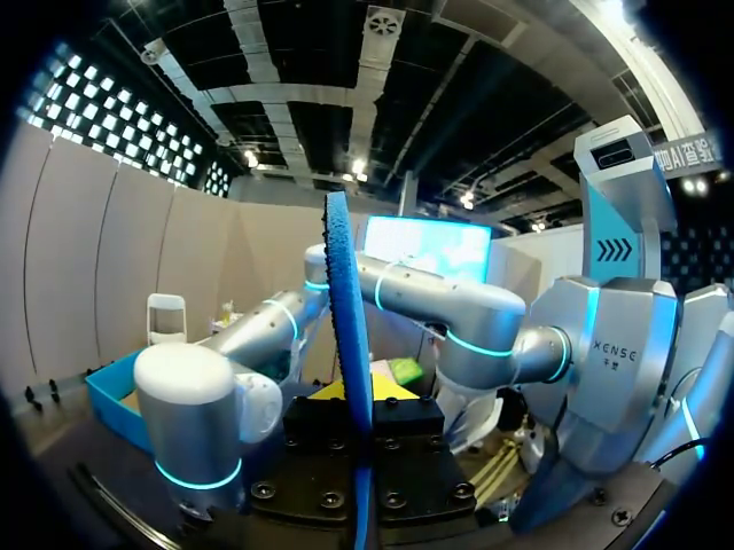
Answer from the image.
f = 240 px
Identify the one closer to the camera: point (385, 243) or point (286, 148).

point (385, 243)

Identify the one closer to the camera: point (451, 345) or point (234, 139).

point (451, 345)

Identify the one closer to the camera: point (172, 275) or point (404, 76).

point (172, 275)

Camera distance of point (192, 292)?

2.17m

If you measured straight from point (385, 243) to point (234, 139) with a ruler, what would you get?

8.81m

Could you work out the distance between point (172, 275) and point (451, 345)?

2.65m

